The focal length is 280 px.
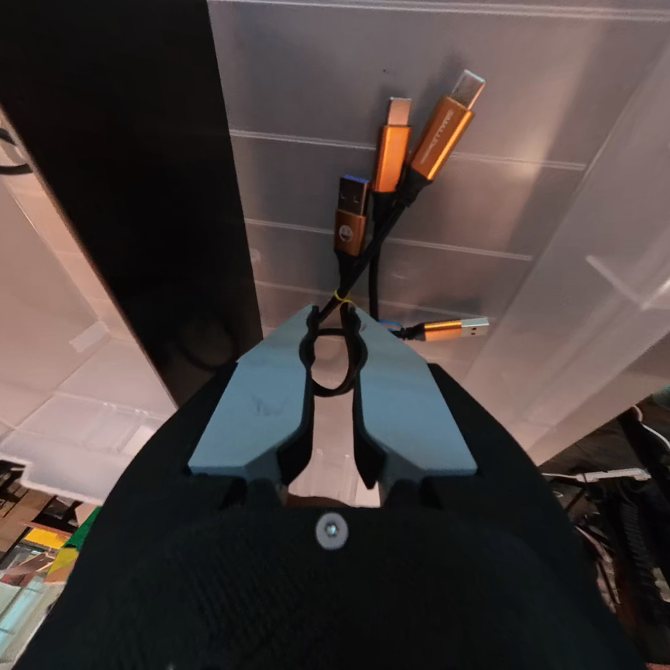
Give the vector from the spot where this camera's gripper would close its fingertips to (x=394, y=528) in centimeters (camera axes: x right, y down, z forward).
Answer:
(1.1, 4.9, -10.3)

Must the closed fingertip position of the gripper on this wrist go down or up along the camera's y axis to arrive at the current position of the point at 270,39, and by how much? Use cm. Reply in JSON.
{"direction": "up", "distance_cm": 8.3}

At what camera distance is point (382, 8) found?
83mm

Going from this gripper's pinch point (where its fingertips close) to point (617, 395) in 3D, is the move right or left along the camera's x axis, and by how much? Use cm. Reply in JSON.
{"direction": "right", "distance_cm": 16.5}

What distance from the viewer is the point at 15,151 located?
0.134m

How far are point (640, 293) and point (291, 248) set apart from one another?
0.128m

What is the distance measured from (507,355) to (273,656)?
140mm

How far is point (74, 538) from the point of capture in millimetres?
652

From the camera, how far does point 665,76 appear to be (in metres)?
0.076

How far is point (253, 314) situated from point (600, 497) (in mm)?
1964

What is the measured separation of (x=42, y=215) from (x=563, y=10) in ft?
0.784

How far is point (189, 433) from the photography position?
0.234 feet

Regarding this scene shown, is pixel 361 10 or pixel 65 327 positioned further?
pixel 65 327

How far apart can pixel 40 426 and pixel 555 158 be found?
0.297m

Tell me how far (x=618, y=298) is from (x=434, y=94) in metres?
0.087

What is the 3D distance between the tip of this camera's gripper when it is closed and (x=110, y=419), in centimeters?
16.2

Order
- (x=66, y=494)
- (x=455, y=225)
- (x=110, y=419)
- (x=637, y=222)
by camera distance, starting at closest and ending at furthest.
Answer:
(x=637, y=222) < (x=455, y=225) < (x=66, y=494) < (x=110, y=419)

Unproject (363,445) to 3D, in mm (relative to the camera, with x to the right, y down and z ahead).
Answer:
(7, 28, 71)

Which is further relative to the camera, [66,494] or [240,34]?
[66,494]

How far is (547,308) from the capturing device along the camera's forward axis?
0.114m

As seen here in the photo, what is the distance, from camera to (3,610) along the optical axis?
3.977m

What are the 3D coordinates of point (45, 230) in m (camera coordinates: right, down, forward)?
(-0.168, -0.061, 0.163)

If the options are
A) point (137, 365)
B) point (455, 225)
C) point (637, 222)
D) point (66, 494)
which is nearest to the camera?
point (637, 222)

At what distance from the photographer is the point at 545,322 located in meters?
0.114

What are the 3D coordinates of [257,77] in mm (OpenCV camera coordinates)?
(-28, -91, 100)

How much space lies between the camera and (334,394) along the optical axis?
18.4cm
